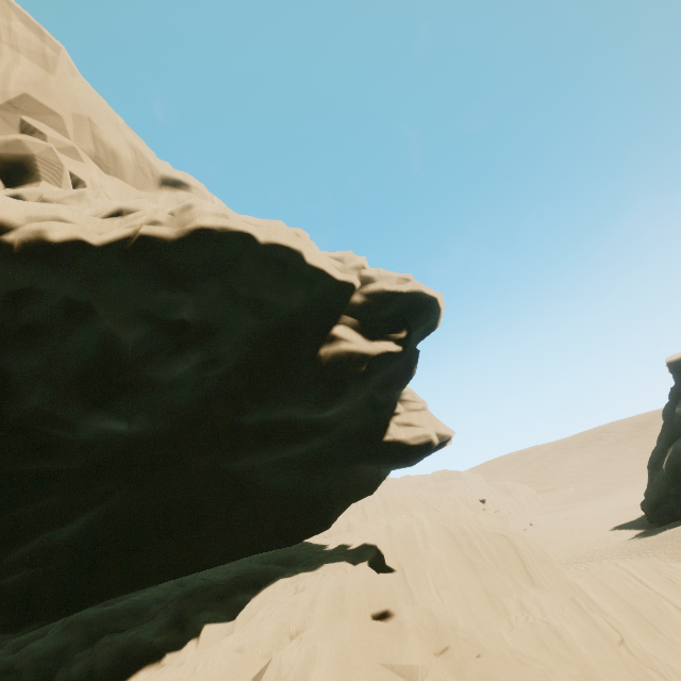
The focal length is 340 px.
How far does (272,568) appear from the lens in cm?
1234

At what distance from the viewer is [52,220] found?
6215 millimetres

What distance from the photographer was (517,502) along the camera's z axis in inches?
3088

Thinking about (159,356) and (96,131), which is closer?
(159,356)

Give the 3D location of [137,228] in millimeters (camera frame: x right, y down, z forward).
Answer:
(-3918, -2170, 6582)

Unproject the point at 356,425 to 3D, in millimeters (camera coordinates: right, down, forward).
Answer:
(528, 2708, 10898)

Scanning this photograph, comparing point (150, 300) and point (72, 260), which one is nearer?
point (72, 260)

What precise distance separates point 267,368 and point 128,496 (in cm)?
495

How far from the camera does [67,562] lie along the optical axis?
27.1ft

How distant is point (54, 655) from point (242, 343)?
968 cm

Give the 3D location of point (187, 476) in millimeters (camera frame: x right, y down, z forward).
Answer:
(-4201, 3732, 9367)

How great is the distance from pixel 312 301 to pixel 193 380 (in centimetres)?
367

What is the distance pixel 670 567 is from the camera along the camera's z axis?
17297 millimetres

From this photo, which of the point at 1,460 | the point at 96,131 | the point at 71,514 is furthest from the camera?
the point at 96,131

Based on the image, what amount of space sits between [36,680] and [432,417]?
40.9ft

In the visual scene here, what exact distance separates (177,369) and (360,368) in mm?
4699

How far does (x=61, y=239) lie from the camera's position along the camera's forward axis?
239 inches

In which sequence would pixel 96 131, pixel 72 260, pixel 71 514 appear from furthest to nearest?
pixel 96 131, pixel 71 514, pixel 72 260

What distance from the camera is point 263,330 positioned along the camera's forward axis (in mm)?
8758

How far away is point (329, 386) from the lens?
9.31m

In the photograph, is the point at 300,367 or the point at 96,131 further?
the point at 96,131

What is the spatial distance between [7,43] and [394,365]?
2550 cm

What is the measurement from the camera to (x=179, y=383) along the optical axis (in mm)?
8594
